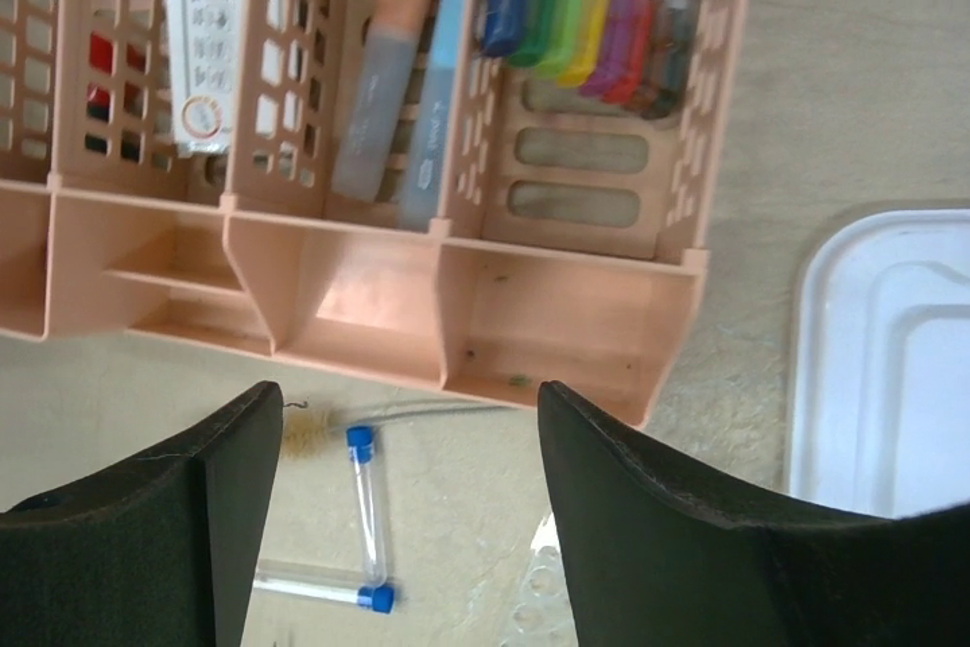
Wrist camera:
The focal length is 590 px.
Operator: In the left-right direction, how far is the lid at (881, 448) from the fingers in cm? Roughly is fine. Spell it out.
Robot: right by nineteen centimetres
